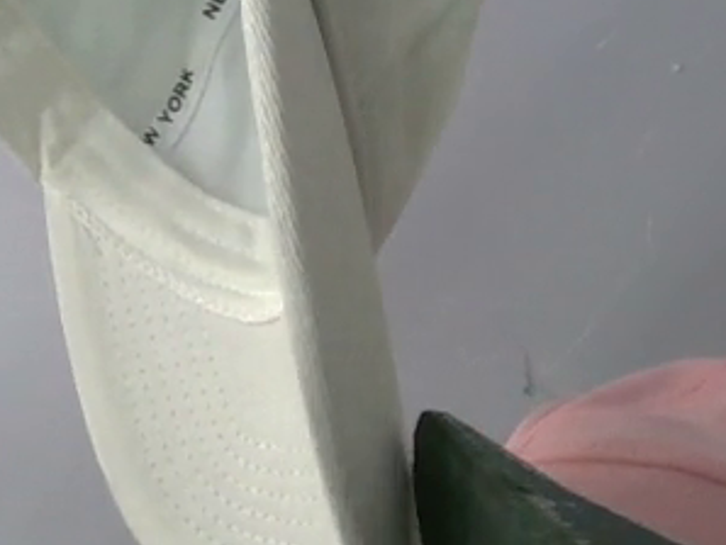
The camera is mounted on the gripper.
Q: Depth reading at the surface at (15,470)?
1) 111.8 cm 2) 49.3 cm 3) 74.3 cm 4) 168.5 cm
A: 3) 74.3 cm
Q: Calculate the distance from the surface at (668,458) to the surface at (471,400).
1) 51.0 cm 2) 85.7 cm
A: 1) 51.0 cm
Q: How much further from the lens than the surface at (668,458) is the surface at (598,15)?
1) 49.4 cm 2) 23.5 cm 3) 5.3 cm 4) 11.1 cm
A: 1) 49.4 cm
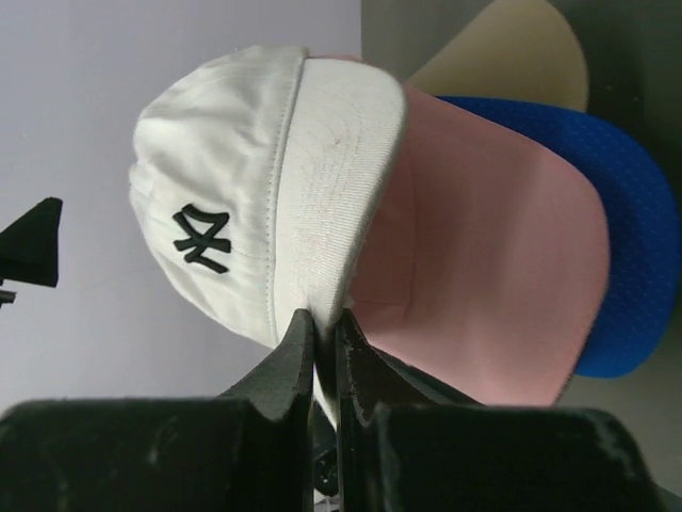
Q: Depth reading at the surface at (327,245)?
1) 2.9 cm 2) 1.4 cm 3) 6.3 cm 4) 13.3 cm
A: 4) 13.3 cm
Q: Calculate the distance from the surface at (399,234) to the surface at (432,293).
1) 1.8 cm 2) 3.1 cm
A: 2) 3.1 cm
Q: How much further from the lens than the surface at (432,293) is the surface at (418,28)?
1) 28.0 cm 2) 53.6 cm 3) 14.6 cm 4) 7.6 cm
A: 1) 28.0 cm
